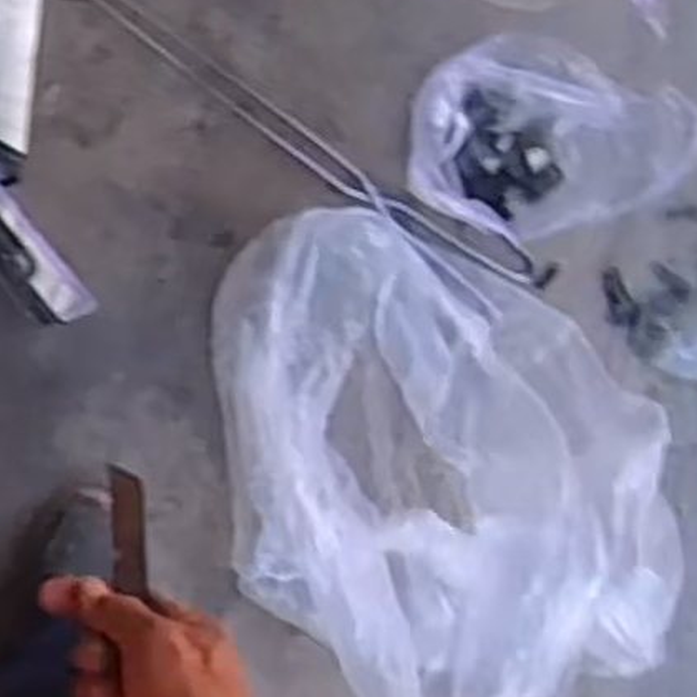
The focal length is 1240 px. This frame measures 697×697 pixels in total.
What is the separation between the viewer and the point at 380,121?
1293 millimetres

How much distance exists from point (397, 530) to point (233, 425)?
18.8 cm

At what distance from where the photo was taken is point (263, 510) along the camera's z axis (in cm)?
119.6

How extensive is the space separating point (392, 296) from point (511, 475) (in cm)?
20.5

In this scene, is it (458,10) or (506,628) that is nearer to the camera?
(506,628)

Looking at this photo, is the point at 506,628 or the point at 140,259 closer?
the point at 506,628

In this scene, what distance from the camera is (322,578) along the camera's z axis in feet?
3.719

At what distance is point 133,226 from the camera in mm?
1251

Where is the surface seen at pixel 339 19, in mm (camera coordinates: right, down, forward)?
(-9, -346, 1293)

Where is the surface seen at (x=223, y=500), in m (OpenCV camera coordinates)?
(-0.127, 0.154, 1.260)

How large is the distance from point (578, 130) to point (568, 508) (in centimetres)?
40.5

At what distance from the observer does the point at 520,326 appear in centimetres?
132.5

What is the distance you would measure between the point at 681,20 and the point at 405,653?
0.761 m

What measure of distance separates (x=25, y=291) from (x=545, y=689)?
24.44 inches

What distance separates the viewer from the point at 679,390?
1.402 m

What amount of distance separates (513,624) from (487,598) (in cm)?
6.3

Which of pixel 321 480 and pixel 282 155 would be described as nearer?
pixel 321 480

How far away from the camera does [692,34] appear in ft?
4.571

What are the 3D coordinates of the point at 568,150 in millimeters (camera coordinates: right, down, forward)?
(228, -207, 1303)

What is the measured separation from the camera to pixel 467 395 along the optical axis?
4.222 ft

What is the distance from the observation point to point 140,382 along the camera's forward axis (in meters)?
1.268
